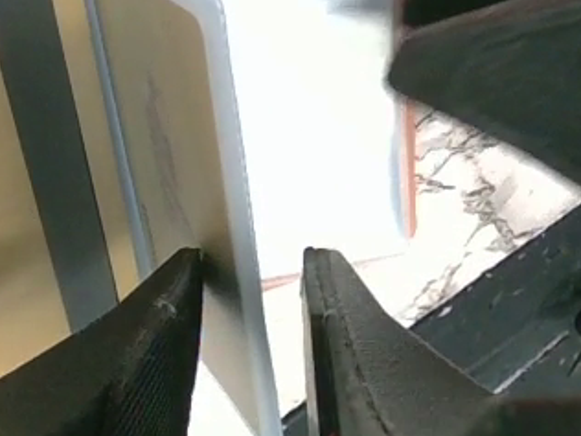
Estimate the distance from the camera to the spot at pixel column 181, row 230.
Roughly 14.8 cm
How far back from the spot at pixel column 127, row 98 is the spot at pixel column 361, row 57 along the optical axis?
Roughly 6.5 cm
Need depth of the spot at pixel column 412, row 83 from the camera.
Roughly 14.7 cm
